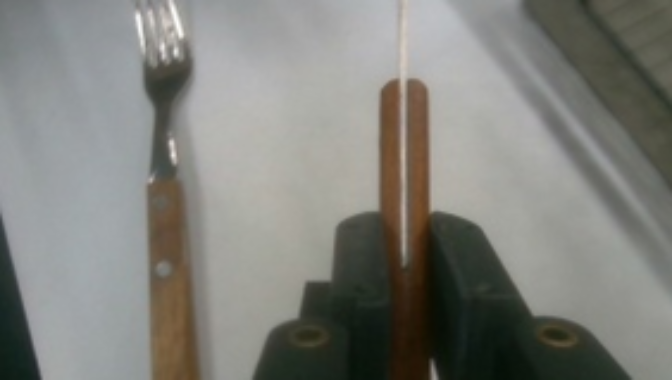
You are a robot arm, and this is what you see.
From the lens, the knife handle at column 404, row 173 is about 9.1 cm away.
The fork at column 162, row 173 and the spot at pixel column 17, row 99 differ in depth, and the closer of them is the fork at column 162, row 173.
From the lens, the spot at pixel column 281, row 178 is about 21.1 cm away.
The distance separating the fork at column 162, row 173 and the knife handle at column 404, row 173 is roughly 14.3 cm.
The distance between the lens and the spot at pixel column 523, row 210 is 18.8 cm.
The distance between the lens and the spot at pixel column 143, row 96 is 23.8 cm.
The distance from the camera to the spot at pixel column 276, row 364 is 6.1 cm.
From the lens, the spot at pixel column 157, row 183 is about 20.5 cm away.
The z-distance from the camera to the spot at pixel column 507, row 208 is 19.0 cm.
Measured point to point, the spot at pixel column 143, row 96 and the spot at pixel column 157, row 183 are 5.4 cm apart.
